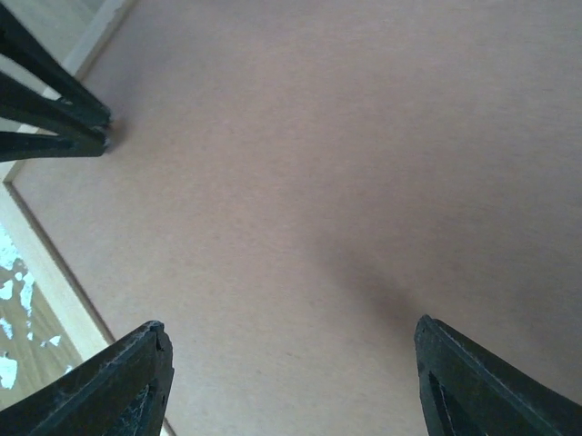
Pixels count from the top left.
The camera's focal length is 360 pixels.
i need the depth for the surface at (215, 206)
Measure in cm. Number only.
17.7
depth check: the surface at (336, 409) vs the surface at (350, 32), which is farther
surface at (350, 32)
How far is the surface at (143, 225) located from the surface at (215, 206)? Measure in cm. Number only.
4.6
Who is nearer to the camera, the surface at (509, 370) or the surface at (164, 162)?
surface at (509, 370)
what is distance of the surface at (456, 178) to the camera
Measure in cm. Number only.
13.7
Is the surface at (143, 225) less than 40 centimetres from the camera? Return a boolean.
True
